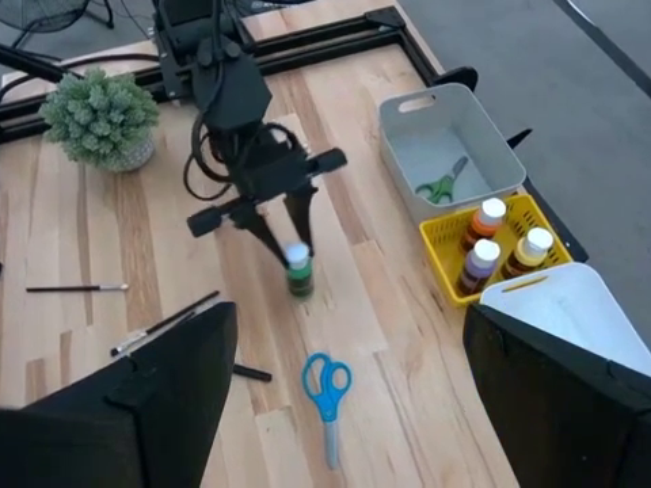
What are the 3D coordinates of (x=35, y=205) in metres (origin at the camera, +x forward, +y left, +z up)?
(0.653, 0.443, 0.059)

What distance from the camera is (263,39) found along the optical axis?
0.80 meters

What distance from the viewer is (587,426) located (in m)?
0.07

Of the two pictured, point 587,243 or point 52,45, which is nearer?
point 587,243

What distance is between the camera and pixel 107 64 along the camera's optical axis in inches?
31.78

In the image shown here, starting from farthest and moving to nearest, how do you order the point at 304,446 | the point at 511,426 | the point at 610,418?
the point at 304,446, the point at 511,426, the point at 610,418

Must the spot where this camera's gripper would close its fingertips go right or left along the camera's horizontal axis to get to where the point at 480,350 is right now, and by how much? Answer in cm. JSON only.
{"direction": "right", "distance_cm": 2.7}

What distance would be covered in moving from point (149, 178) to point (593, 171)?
1.69m

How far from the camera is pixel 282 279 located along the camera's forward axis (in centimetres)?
58.6

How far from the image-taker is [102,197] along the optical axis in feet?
2.16

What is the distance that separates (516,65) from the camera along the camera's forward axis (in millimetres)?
2036

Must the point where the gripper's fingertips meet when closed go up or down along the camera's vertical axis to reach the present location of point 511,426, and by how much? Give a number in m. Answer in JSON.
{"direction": "down", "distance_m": 0.017}

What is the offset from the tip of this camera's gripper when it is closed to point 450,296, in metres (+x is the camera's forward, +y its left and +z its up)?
(0.403, -0.137, -0.041)

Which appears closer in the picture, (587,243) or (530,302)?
(530,302)

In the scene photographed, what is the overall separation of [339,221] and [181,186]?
250 mm

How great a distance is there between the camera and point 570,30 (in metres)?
2.15

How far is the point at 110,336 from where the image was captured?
55.1 cm

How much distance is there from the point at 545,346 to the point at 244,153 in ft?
1.13

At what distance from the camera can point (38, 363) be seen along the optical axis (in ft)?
1.75

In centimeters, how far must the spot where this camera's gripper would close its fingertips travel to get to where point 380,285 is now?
47.5

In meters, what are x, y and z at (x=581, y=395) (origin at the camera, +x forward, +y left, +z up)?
(0.068, -0.039, -0.023)

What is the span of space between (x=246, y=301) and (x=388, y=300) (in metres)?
0.18

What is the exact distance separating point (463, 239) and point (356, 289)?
0.15 meters

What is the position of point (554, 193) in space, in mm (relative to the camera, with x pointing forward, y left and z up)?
(1683, -861, 192)

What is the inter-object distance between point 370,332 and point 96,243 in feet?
1.33

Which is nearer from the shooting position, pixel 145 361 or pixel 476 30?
pixel 145 361

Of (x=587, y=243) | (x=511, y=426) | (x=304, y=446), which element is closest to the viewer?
(x=511, y=426)
